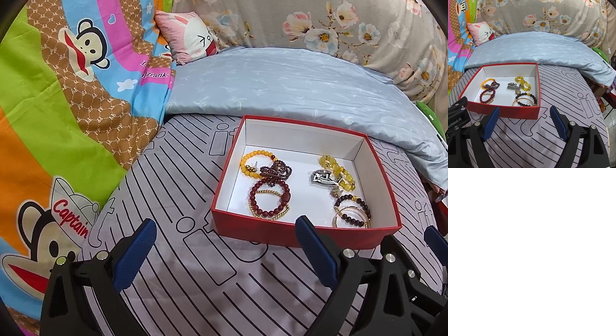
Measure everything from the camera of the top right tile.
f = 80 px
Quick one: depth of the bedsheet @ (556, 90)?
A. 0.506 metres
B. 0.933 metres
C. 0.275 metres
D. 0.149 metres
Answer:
C
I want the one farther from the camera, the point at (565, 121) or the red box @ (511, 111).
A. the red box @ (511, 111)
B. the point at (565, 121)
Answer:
A
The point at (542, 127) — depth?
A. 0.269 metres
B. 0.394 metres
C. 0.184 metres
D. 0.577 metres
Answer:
C
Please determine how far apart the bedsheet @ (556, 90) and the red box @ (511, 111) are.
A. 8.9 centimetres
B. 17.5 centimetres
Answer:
B
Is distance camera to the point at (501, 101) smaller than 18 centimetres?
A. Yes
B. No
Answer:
B
